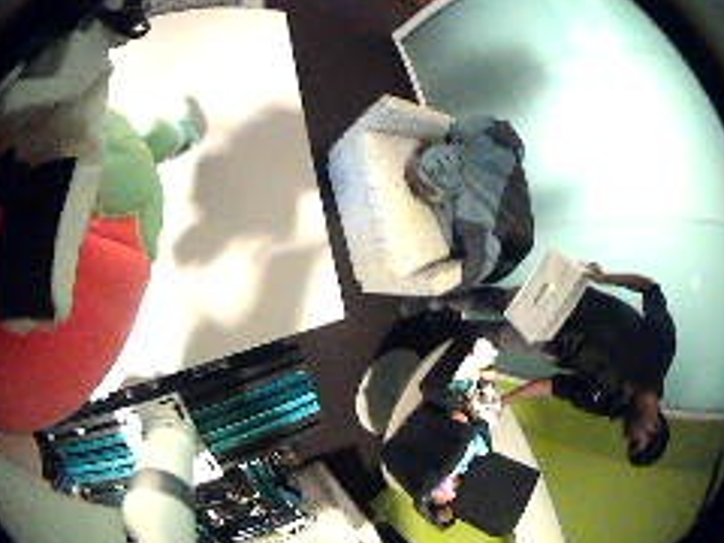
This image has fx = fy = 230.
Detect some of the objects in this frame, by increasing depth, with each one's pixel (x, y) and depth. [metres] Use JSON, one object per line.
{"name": "black cushion", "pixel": [429, 441], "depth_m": 0.721}
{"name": "black cushion", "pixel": [435, 384], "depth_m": 0.881}
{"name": "white armchair", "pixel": [396, 242], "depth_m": 0.891}
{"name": "blue denim jacket", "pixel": [472, 170], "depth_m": 0.922}

